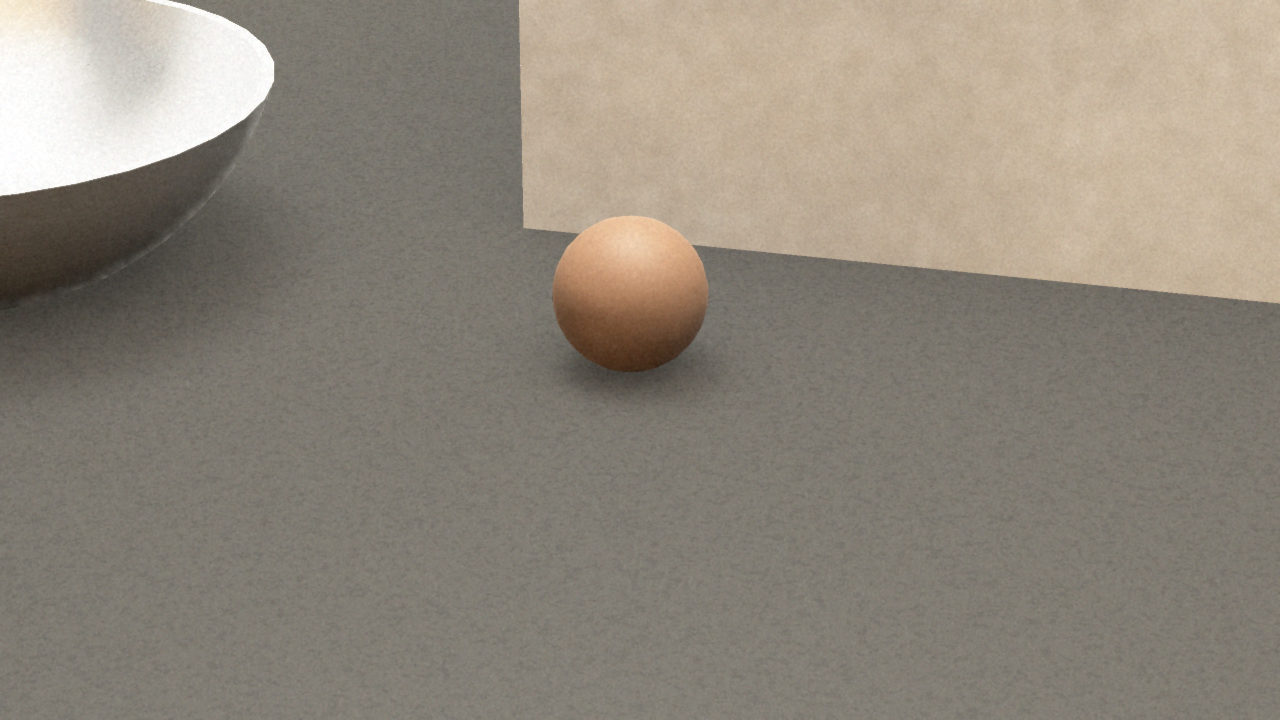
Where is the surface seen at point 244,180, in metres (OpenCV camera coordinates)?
(-0.108, -0.049, 0.796)

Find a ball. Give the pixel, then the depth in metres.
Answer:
[630, 293], 0.663 metres

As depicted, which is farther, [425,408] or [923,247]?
[923,247]

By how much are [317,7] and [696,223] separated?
0.749 ft

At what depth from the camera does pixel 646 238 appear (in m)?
0.668

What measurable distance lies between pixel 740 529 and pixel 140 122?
0.250m

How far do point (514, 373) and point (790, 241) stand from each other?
0.323ft

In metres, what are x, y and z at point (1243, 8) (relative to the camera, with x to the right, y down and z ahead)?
(0.144, -0.084, 0.692)

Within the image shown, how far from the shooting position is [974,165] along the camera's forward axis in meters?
0.726

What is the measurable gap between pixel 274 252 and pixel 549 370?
102 millimetres

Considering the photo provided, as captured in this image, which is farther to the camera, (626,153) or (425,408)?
(626,153)

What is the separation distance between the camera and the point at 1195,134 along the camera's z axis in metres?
0.708

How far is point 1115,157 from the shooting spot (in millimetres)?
715

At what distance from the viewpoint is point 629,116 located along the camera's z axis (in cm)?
74.4

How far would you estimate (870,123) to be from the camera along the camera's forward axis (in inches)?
28.67

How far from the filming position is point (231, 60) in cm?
76.4

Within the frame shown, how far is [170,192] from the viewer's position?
0.692 meters

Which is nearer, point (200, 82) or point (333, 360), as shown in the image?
point (333, 360)
